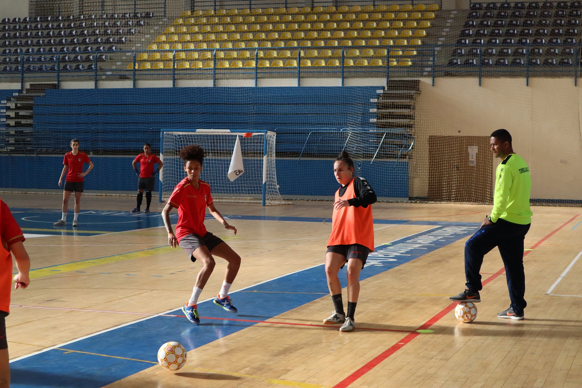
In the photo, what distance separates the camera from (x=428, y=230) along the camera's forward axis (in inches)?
549

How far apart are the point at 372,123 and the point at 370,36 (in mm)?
4696

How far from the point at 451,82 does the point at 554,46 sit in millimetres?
4047

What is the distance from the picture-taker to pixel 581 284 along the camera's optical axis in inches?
306

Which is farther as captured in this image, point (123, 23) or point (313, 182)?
point (123, 23)

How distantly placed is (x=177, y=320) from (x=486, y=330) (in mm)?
2891

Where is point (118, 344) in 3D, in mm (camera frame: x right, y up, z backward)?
(-1412, -1232, -4980)

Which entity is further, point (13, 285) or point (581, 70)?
point (581, 70)

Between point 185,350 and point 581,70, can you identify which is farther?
point 581,70

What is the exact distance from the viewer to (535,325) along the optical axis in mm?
5750

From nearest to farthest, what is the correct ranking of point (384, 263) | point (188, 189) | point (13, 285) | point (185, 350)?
point (185, 350)
point (188, 189)
point (13, 285)
point (384, 263)

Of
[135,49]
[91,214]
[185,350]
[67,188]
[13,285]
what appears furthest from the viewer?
[135,49]

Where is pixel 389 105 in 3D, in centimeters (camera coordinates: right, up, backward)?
(369, 331, -2277)

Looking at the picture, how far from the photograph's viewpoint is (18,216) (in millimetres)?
15688

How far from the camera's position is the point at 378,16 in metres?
26.3

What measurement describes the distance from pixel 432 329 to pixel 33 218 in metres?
12.6

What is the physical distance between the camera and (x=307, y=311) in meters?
6.30

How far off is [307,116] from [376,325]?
18236 millimetres

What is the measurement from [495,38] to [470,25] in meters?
1.37

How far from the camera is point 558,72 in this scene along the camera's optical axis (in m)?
22.2

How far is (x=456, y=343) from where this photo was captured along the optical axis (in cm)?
515

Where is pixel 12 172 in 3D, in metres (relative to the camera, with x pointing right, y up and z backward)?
(-11.92, 0.91, -26.08)

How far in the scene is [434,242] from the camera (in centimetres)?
1187
